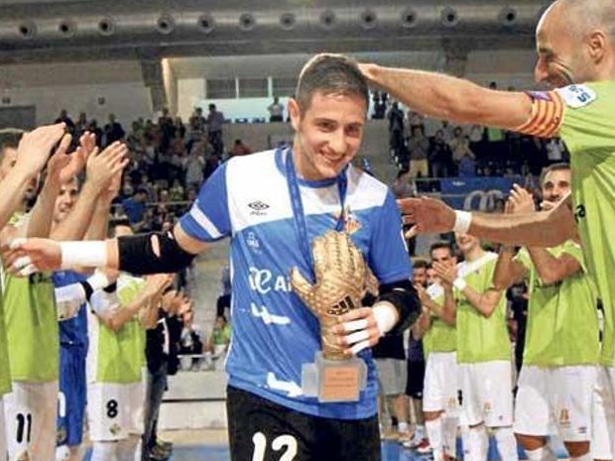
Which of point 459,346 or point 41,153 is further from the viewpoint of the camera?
point 459,346

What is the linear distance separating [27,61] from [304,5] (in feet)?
32.8

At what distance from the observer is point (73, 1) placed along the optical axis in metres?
23.0

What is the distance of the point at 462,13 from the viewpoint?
2214cm

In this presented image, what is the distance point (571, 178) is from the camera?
3.81 m

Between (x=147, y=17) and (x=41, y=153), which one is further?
(x=147, y=17)

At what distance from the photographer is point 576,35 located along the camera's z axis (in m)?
3.68

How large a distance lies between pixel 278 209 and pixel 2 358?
138 cm

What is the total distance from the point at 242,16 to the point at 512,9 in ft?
20.0

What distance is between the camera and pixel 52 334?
614cm

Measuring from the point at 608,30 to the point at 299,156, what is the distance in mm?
1250

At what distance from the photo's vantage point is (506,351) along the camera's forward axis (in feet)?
29.6

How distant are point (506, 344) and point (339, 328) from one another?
20.0ft

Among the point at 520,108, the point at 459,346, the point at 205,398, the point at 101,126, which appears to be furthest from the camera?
the point at 101,126

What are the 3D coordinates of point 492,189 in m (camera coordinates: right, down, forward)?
(4.09, -0.90, 21.65)

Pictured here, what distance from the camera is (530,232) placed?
466 centimetres

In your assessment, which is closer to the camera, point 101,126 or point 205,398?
point 205,398

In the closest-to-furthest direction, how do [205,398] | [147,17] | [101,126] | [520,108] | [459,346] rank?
1. [520,108]
2. [459,346]
3. [205,398]
4. [147,17]
5. [101,126]

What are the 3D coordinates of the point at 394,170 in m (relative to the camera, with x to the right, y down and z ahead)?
(2.35, -1.64, 26.49)

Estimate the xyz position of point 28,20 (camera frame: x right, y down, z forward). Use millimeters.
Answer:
(-6368, -4796, 22356)

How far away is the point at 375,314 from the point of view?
131 inches

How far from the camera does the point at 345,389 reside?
321 centimetres

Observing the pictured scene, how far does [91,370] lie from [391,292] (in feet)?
18.4
